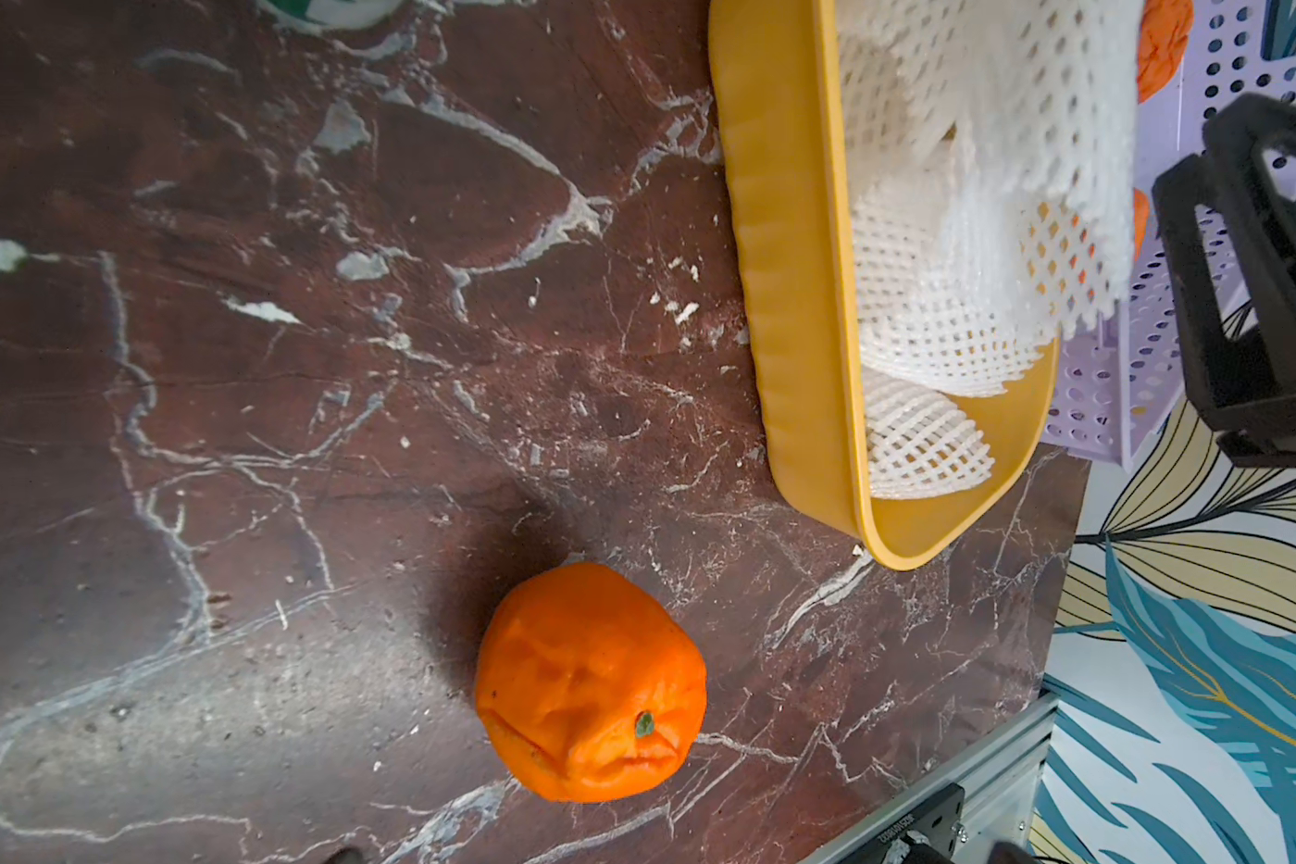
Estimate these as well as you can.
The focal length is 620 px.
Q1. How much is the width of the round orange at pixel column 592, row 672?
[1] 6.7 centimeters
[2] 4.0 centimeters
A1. [1]

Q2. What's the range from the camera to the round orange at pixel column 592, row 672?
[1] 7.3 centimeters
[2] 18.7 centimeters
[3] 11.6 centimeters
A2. [2]

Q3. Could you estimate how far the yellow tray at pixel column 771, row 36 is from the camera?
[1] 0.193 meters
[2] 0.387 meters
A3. [1]

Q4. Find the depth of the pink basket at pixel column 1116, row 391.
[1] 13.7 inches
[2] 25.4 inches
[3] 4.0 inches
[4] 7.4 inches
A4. [1]

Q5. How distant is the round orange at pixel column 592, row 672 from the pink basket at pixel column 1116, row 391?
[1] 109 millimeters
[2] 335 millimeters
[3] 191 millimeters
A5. [2]

